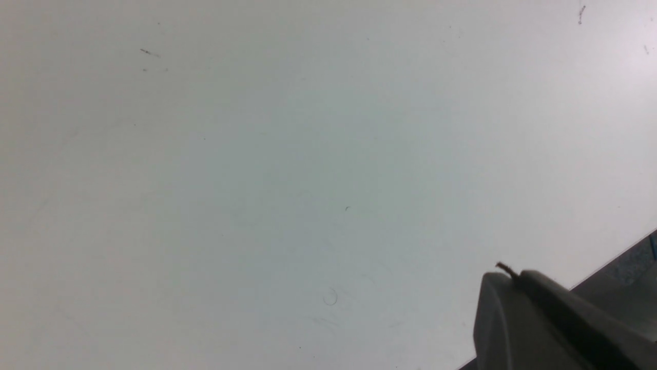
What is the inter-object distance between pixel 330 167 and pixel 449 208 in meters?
0.096

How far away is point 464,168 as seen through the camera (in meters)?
0.359

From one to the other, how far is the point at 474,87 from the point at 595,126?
4.19 inches

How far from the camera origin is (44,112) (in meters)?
0.312

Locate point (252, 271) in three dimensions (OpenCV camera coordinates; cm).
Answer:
(-5.6, 5.7, 32.6)

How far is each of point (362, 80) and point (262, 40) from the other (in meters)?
0.080

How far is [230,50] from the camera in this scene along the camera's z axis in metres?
0.339

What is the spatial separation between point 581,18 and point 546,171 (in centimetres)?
13.7

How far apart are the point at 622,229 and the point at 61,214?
1.366 feet

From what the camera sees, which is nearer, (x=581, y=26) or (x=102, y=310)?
(x=102, y=310)

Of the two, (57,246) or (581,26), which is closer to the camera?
(57,246)

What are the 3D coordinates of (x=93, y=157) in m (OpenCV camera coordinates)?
(-0.162, -0.023, 0.315)

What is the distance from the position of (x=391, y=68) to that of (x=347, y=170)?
0.289 ft

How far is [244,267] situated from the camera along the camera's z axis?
0.326 metres

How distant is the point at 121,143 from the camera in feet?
1.048

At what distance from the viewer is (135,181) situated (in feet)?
1.047

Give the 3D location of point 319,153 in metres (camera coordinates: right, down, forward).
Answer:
(-0.009, -0.027, 0.343)

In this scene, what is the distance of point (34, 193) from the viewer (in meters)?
0.307

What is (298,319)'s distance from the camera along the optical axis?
1.075 ft

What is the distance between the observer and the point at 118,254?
1.026 feet
